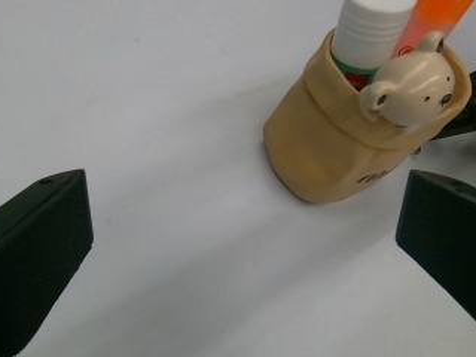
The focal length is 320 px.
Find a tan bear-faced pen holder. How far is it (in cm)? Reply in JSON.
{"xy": [333, 150], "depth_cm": 15.7}
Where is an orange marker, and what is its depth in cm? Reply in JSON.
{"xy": [436, 15], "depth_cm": 14.9}
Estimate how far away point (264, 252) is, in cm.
17.7
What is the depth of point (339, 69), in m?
0.143
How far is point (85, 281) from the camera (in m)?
0.153
